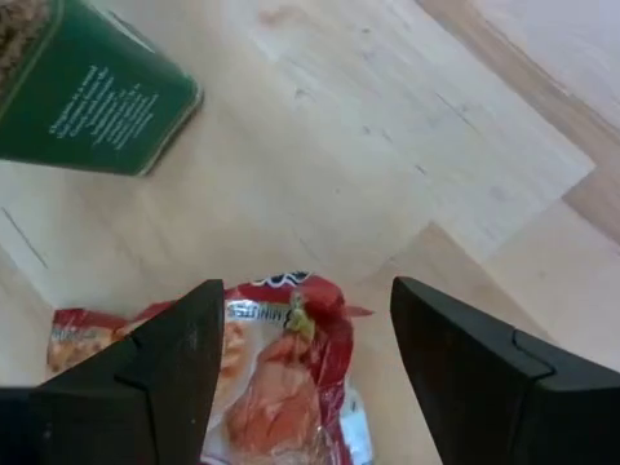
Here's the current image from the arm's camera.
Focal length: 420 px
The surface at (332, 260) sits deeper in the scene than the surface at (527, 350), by 7 centimetres.
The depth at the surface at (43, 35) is 8 centimetres.
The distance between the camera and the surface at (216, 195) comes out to 15 centimetres.
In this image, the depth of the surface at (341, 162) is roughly 14 centimetres.
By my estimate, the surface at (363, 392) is 15 centimetres from the camera.
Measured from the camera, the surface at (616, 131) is 13 centimetres away.
